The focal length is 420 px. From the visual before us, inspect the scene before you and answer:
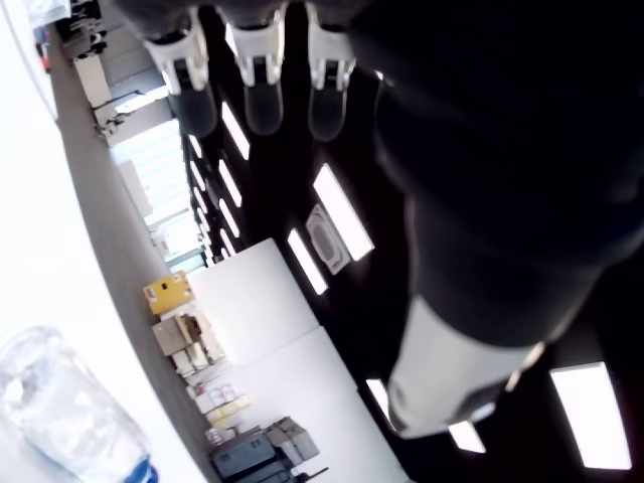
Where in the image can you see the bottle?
[61,423]

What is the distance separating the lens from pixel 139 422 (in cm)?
45.2
